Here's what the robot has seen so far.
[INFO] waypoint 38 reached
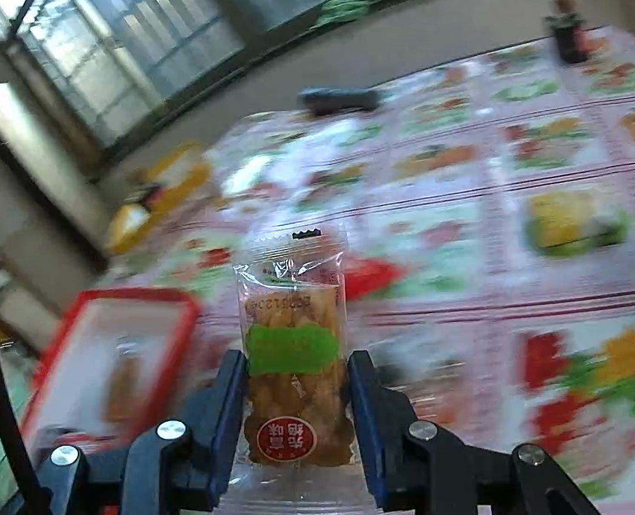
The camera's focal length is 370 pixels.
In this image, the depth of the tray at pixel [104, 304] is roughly 379 mm.
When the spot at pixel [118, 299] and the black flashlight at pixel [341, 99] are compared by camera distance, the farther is the black flashlight at pixel [341, 99].
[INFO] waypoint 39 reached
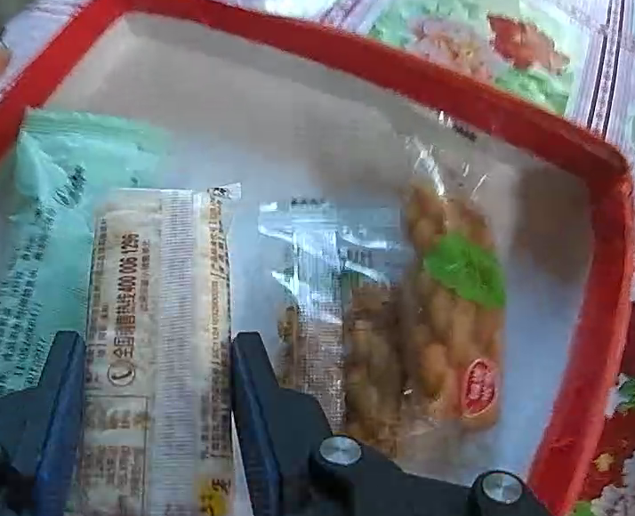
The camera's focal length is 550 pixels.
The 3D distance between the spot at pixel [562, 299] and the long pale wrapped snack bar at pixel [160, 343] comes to 113 mm.
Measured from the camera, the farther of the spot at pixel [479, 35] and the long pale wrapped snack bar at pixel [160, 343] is the spot at pixel [479, 35].
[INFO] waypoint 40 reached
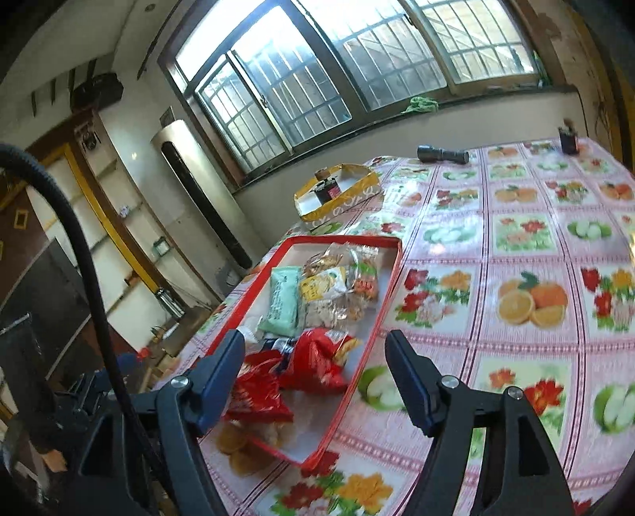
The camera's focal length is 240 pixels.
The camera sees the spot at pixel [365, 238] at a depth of 334 mm.
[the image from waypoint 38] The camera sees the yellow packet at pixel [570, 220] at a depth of 195 mm.
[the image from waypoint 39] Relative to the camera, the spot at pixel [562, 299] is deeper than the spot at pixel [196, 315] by 32 mm.
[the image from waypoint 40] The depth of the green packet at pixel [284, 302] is 311 mm.
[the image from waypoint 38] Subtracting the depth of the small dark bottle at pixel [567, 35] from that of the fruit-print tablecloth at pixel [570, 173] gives -86 mm.
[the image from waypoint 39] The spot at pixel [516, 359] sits 147 mm from the camera.
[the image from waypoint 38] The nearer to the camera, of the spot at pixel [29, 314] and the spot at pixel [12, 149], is the spot at pixel [12, 149].
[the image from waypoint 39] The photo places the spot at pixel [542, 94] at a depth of 206 mm.
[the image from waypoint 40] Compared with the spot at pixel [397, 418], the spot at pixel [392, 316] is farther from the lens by 96 mm.
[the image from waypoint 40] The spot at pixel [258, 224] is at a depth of 2162 mm.
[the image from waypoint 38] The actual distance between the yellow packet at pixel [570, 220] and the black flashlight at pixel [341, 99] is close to 442 mm.
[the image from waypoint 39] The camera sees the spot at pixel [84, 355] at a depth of 105 mm.
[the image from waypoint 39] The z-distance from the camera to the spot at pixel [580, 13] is 231 mm.
